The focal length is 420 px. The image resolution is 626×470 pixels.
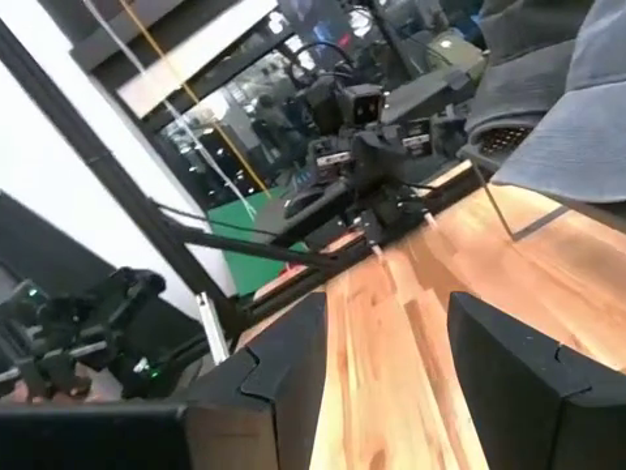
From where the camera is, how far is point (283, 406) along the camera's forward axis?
0.06 m

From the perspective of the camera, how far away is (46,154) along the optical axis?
348.0 cm

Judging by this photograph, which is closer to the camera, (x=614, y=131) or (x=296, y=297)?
(x=614, y=131)

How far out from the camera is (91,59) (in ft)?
13.01

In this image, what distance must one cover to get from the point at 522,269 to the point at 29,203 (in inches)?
155.05

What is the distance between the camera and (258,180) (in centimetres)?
432.7

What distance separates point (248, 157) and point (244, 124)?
316 mm

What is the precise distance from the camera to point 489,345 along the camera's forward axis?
0.08 metres

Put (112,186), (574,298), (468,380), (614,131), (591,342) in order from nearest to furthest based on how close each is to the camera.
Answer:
(468,380)
(614,131)
(591,342)
(574,298)
(112,186)

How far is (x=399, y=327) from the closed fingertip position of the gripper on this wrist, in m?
0.42

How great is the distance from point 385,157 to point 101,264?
3.66 m

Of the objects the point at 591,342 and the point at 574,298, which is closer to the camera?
the point at 591,342

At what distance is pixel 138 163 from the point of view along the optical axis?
407.8 cm

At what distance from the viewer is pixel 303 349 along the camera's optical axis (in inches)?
2.92

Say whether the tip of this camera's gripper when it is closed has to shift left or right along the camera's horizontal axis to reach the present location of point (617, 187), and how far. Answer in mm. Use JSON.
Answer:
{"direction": "right", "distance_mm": 129}

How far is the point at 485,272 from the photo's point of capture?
493 mm

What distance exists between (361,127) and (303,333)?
54.0cm

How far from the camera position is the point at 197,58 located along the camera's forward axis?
3998 mm

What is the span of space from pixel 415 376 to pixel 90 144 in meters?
0.59

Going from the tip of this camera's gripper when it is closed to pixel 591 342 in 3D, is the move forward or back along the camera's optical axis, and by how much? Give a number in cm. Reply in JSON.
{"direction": "forward", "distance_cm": 21.1}

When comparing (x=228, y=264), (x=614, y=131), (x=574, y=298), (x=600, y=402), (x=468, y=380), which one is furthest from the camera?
(x=228, y=264)

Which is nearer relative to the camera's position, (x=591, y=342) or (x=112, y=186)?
(x=591, y=342)

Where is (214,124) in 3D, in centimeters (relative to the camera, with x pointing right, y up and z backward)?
(-94.4, 107.3, -420.4)

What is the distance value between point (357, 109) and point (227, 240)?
0.35m

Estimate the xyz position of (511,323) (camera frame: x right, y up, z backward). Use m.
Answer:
(0.040, -0.018, -0.080)

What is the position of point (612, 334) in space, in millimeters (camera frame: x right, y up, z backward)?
(237, -79, -311)

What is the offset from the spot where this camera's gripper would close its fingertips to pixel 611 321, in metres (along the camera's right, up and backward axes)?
(0.223, -0.053, -0.214)
